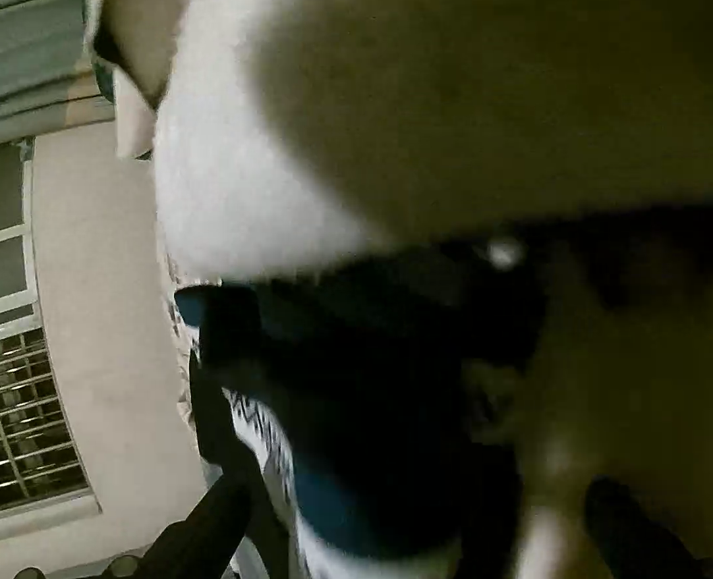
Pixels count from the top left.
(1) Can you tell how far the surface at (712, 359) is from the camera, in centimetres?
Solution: Estimated at 6.3 cm.
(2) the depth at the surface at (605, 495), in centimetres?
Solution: I'd estimate 7.9 cm.
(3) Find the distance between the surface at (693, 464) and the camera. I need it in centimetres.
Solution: About 6.5 cm.
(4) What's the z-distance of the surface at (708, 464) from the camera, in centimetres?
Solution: 6.1 cm from the camera.
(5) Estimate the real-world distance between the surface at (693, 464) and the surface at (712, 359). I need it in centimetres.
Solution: They're about 2.7 cm apart.
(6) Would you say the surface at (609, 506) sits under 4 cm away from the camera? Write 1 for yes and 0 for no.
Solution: 0
